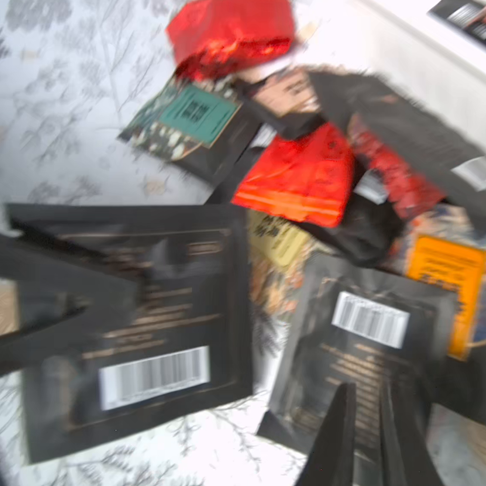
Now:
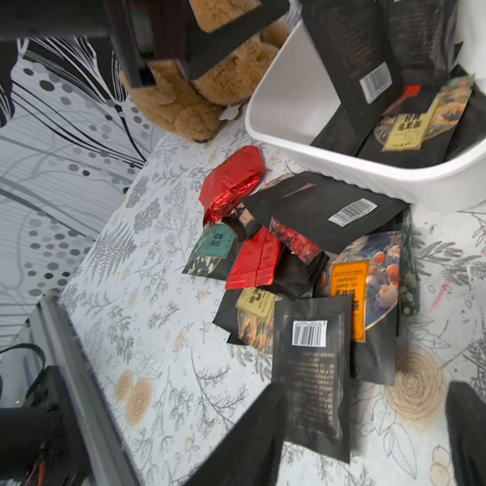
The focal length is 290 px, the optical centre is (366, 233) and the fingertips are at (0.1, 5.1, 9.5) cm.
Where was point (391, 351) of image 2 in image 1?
out of view
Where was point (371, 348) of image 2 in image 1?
[475, 373]
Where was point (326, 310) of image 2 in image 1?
[408, 298]
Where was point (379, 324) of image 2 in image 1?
out of view
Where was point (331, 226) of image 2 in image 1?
[456, 181]
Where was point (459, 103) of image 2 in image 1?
out of view
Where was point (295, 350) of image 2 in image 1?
[339, 335]
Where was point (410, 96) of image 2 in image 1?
out of view
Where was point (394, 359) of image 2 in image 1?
out of view
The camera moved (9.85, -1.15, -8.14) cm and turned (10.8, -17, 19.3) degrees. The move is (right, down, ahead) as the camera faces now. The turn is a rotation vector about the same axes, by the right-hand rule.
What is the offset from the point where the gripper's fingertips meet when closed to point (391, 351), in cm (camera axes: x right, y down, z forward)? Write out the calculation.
Same point in image 1: out of view, so can't triangulate
Estimated depth ≈ 17.2 cm
Right of the camera ≈ 1.4 cm
Down from the camera ≈ 6.6 cm
From the fingertips = (right, down, depth) - fingertips = (1.4, 6.6, 17.2) - (0.1, 5.1, 9.5) = (1.3, 1.5, 7.7) cm
Between the fingers? no
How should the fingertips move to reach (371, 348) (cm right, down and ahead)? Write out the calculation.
Same point in image 1: (475, 373)
Lens distortion: small
Corrected for the turn = (475, 373) rotated by (-10.8, 17, -19.3) degrees = (682, 410)
Shift in x = 682 - 371 = 311 px
Pixels from centre = 682 - 366 = 316 px
Depth = (focal length * move right - pixels from centre * move ahead) / shift = (290 * 9.85 - 316 * (-8.14)) / 311 = (2856.5 - (-2572.24)) / 311 = 5428.74 / 311 = 17.5 cm
Right of the camera ≈ 0.3 cm
Down from the camera ≈ 6.5 cm
From the fingertips = (right, down, depth) - fingertips = (0.3, 6.5, 17.5) - (0.1, 5.1, 9.5) = (0.2, 1.4, 8.0) cm
Between the fingers? no
